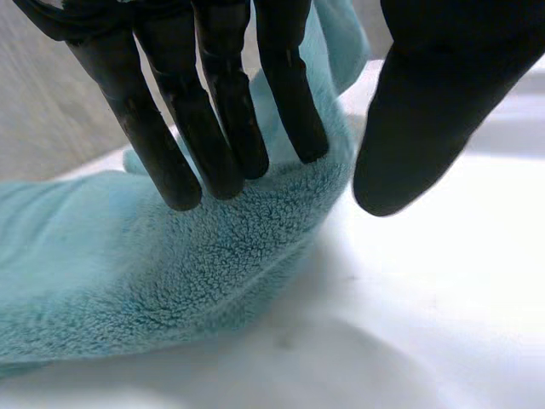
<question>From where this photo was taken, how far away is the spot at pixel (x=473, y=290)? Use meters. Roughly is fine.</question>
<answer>It's roughly 0.23m from the lens.</answer>
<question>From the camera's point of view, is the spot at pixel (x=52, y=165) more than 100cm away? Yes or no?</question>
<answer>No</answer>
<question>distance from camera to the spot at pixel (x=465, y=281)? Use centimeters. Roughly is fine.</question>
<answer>The depth is 24cm.</answer>
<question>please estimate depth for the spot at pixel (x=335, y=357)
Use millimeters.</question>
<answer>209mm from the camera.</answer>
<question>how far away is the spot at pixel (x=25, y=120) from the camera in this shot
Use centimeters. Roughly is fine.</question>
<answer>About 62cm from the camera.</answer>
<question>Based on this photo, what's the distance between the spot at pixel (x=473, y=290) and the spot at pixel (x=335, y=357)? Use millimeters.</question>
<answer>Around 107mm, point to point.</answer>
